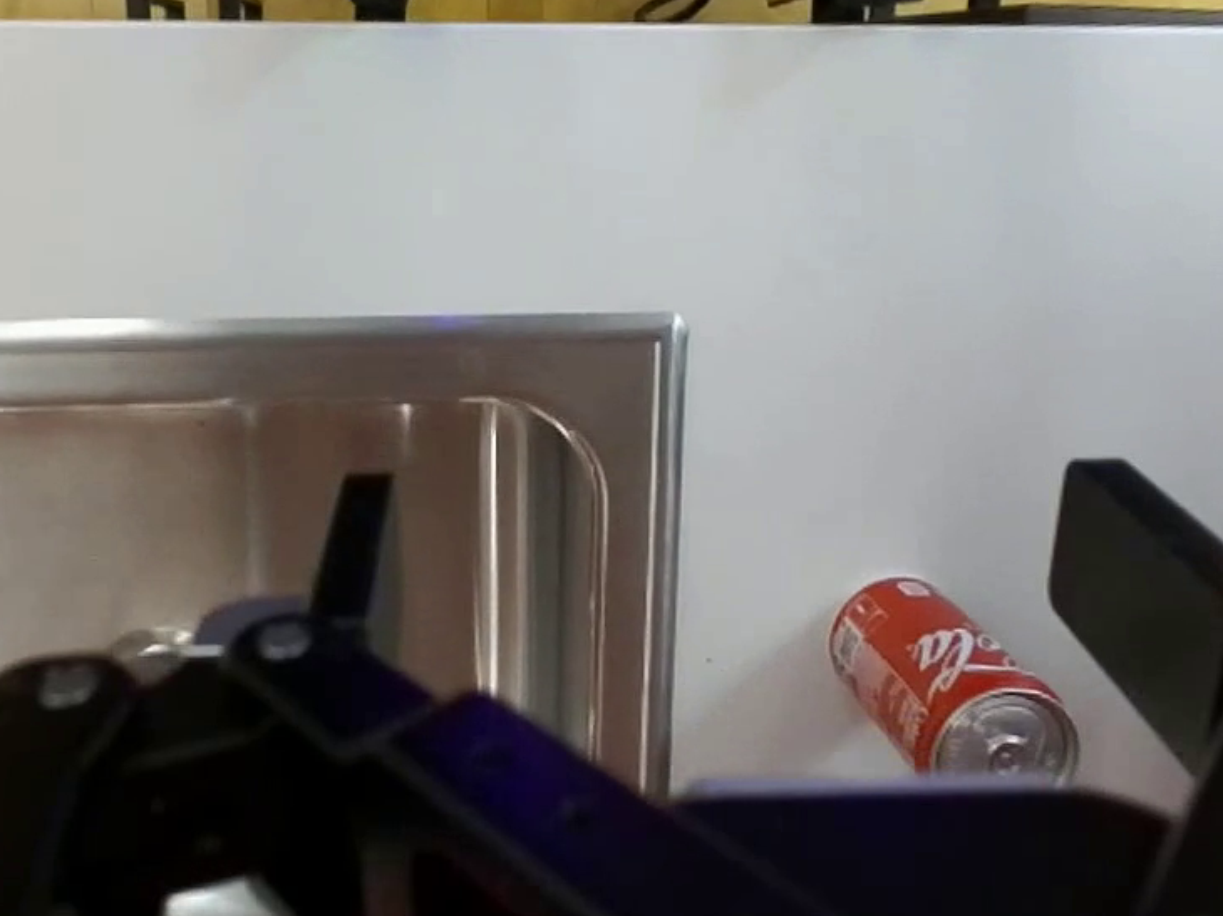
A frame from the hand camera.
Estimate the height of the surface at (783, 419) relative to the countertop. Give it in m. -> Its height is 0.000 m.
